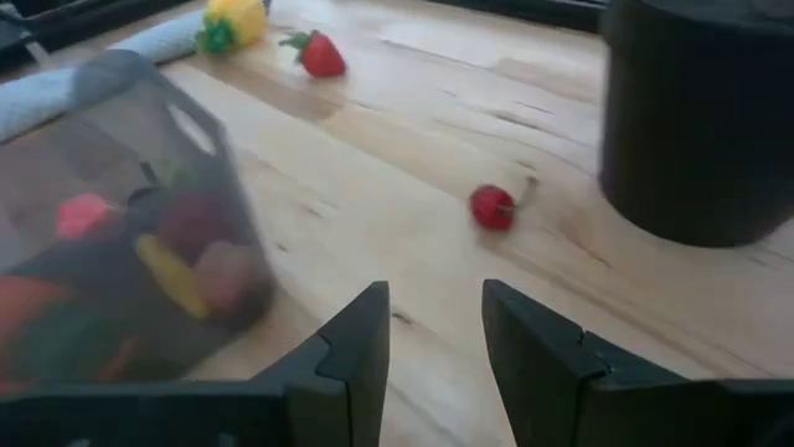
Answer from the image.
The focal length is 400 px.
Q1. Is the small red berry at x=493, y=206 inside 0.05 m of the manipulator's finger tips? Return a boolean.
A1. False

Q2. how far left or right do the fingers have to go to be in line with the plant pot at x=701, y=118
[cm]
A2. Looks like 9.4 cm to the right.

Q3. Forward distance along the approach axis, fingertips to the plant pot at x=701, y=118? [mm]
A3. 47 mm.

